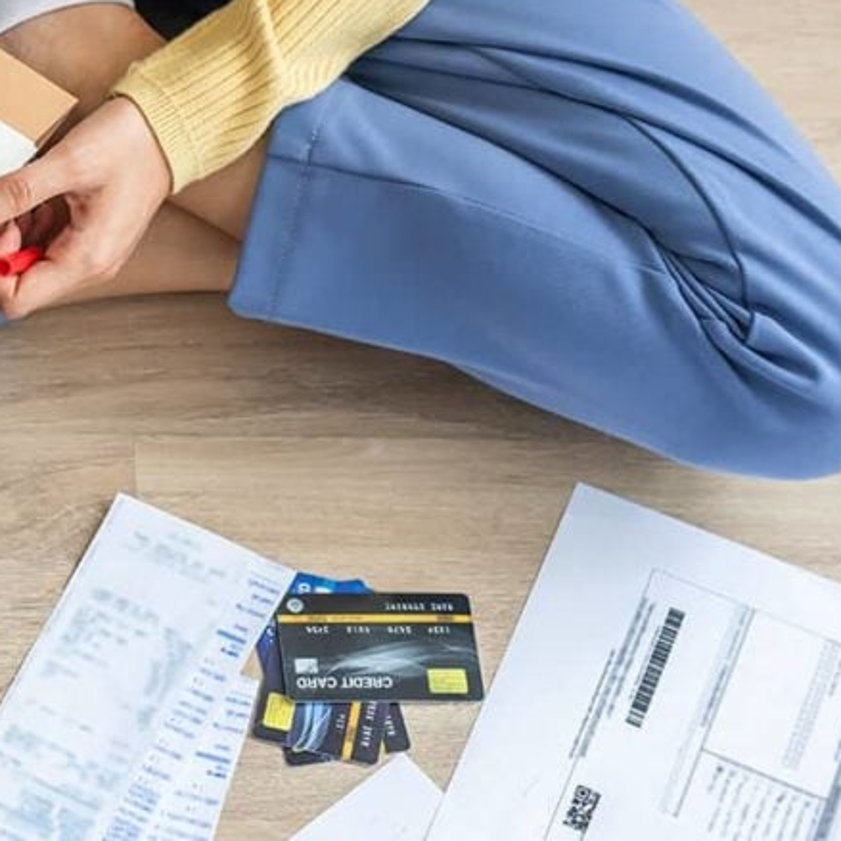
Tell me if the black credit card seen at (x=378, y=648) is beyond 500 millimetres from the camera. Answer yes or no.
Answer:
yes
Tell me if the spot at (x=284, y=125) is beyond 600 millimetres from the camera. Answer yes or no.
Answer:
yes
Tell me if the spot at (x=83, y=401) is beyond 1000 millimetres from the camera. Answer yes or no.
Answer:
yes
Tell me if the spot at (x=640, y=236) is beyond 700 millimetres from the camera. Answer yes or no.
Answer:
yes
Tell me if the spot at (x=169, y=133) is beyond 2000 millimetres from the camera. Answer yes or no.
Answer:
no
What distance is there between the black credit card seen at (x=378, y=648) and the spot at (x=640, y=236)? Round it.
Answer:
21 centimetres
